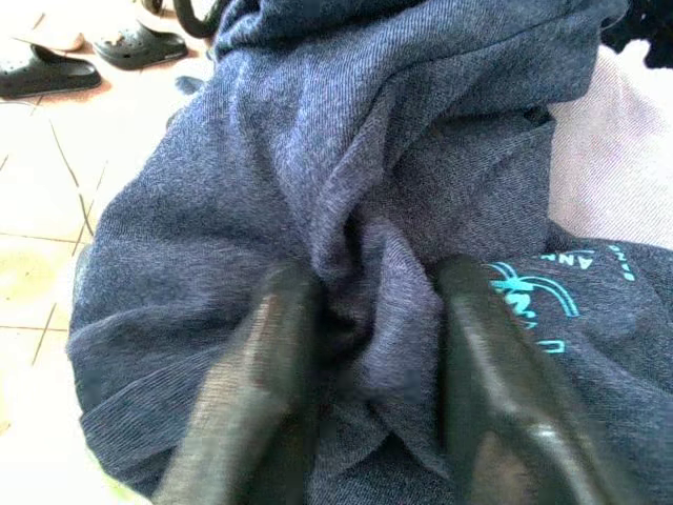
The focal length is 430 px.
Question: I'm trying to figure out if the spot at pixel column 338, row 39 or the spot at pixel column 33, row 202 is closer to the camera. Which?
Answer: the spot at pixel column 338, row 39

Question: the depth at the dark blue garment at column 347, row 157, in mm?
Answer: approximately 81 mm

Question: What's the range from the camera to the spot at pixel column 253, row 340, in mm?
Answer: approximately 65 mm

Question: Camera-to-spot at pixel column 70, row 334 range, in mm?
Answer: approximately 107 mm

Question: Report the point-to-point distance between the dark blue garment at column 347, row 157 and the spot at pixel column 70, row 334. Answer in mm.
Answer: approximately 83 mm

Question: If I drew a straight line from the spot at pixel column 400, row 143 to the spot at pixel column 182, row 304, how long would it be, in mm?
Answer: approximately 59 mm

Question: Quick one: depth of the spot at pixel column 182, row 304, in mm?
Answer: approximately 94 mm

